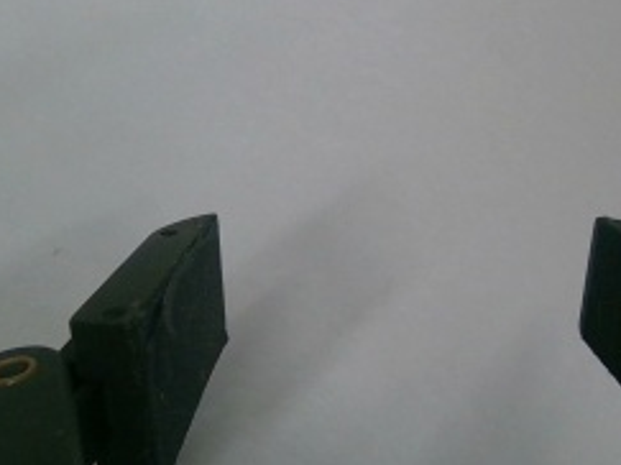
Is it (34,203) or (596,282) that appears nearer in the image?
(596,282)

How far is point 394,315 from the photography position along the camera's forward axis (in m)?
0.154

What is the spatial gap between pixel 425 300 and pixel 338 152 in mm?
52

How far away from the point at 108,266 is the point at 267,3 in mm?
106

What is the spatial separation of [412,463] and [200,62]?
0.129m

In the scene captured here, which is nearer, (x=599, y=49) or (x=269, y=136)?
(x=269, y=136)

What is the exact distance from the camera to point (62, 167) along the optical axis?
0.473 feet

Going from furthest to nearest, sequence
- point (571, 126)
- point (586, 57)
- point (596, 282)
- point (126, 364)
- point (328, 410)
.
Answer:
point (586, 57), point (571, 126), point (328, 410), point (596, 282), point (126, 364)

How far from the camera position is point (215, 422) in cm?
12.9

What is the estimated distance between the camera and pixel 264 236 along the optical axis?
0.499ft

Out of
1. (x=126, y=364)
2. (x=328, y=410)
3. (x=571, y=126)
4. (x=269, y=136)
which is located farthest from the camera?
(x=571, y=126)

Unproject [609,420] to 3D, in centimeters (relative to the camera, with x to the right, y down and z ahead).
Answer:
(9.0, 5.7, 15.9)

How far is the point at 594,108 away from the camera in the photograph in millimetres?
219

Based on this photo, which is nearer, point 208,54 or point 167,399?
point 167,399

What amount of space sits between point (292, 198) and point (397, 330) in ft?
0.157

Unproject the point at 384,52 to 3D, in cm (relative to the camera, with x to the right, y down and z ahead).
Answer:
(2.6, -6.4, 19.6)

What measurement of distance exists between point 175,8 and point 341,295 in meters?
0.103

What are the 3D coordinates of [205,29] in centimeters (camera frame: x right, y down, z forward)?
(-3.2, -6.3, 17.7)

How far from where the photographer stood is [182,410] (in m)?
0.079

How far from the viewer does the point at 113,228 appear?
5.56 inches

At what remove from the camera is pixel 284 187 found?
16.0cm

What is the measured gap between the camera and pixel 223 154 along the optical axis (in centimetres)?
15.9

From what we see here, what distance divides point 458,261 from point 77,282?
0.345 feet
